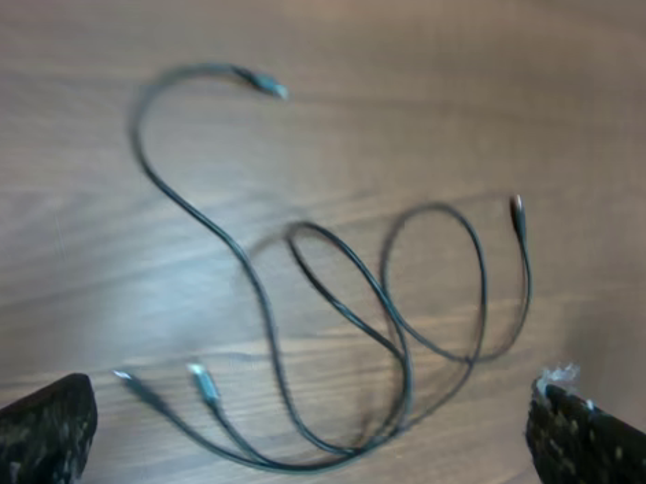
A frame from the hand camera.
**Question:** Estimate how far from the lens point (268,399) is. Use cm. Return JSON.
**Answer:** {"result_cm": 34}

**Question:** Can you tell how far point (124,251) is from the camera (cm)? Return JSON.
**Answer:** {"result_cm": 32}

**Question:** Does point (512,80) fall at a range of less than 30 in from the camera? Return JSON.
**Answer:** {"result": true}

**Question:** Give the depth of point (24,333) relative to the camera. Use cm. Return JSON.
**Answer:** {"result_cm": 28}

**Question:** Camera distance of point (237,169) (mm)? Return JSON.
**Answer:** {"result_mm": 366}

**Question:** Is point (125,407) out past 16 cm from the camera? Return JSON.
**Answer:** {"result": true}

